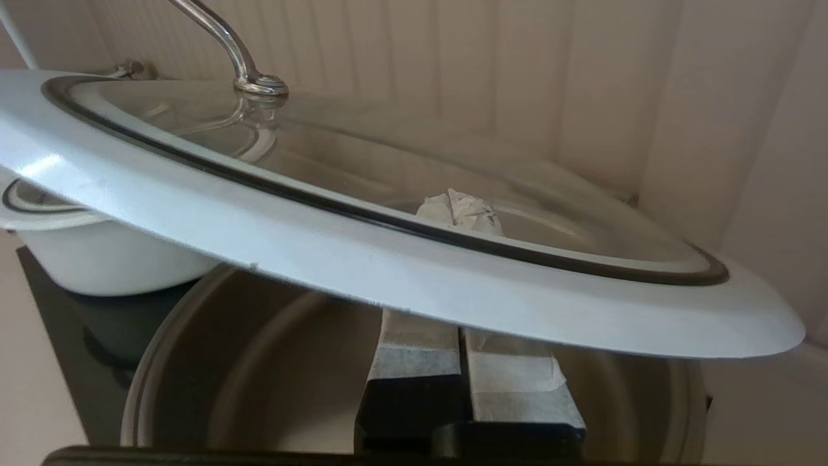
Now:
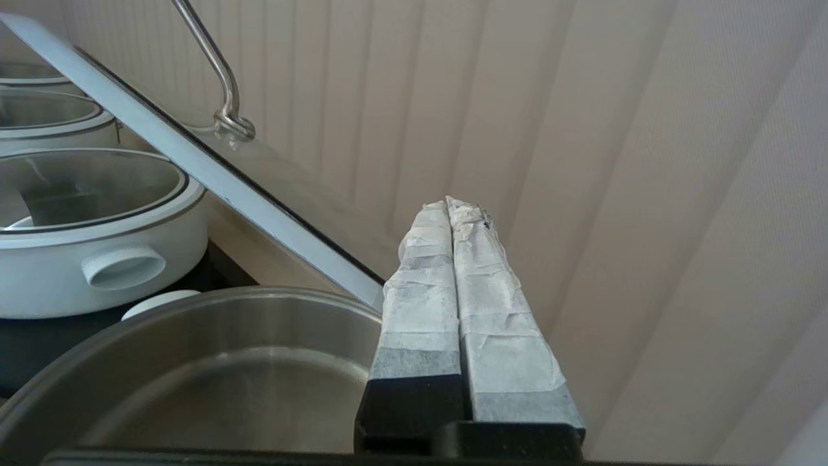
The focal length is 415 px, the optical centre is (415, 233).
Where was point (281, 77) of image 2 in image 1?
out of view
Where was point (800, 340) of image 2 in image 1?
out of view
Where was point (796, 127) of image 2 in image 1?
out of view
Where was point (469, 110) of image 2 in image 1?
out of view
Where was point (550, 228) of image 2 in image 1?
[738, 34]
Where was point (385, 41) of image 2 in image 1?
out of view
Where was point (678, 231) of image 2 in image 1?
out of view
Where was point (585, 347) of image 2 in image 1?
[805, 186]
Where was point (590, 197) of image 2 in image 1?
out of view
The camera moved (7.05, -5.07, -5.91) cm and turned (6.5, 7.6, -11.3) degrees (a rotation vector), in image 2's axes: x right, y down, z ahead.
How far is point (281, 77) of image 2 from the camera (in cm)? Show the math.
Match in image 1: out of view, so can't triangulate
Estimated depth ≈ 56.2 cm
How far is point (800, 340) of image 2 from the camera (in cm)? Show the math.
Match in image 1: out of view, so can't triangulate
Estimated depth ≈ 25.6 cm
